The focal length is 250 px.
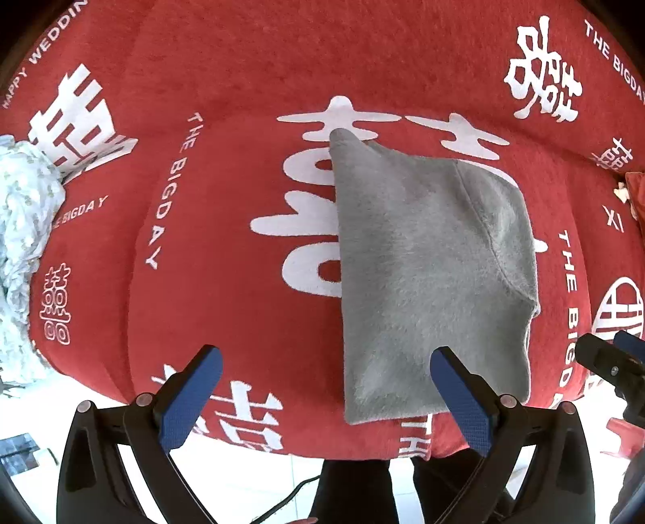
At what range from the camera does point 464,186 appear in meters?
0.233

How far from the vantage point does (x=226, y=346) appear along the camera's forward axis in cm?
26.9

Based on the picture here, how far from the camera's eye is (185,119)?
35.0 cm

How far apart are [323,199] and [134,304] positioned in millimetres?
326

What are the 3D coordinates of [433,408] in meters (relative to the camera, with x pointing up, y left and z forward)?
(-0.136, -0.112, 0.205)

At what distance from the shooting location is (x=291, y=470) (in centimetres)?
81.6

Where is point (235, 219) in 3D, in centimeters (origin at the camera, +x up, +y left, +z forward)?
(6.8, 11.0, 30.3)

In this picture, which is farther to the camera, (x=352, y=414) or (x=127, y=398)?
(x=127, y=398)

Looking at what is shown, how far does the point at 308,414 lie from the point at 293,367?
61mm

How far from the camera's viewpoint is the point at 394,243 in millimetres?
217

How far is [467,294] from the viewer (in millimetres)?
207

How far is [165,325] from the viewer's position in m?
0.287

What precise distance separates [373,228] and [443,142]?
21.9 centimetres

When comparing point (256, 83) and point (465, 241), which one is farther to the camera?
point (256, 83)

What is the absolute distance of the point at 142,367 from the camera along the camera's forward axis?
292 mm

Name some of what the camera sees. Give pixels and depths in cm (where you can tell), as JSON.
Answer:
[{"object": "folded grey fleece garment", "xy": [423, 262], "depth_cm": 21.2}, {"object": "crumpled white patterned cloth", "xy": [20, 242]}]

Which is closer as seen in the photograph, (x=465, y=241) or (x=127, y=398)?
(x=465, y=241)

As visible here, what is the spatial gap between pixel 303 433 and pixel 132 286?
33.6cm
